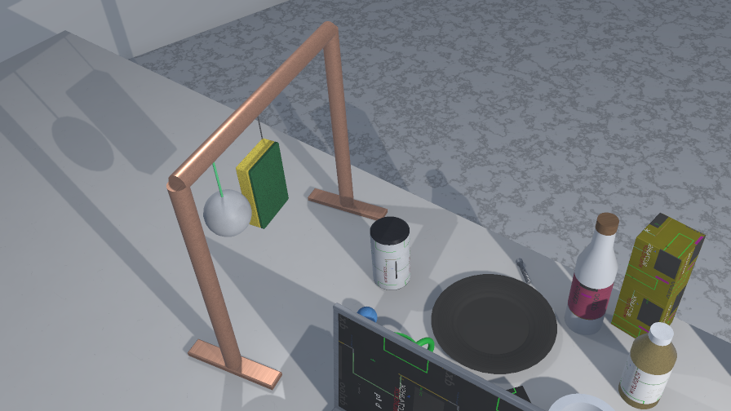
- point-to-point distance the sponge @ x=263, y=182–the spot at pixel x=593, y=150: 193.0 cm
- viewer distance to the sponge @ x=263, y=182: 101.1 cm
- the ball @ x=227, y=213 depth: 96.2 cm
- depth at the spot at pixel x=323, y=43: 109.3 cm
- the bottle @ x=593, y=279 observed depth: 105.2 cm
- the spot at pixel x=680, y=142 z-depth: 266.0 cm
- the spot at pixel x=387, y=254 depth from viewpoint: 116.6 cm
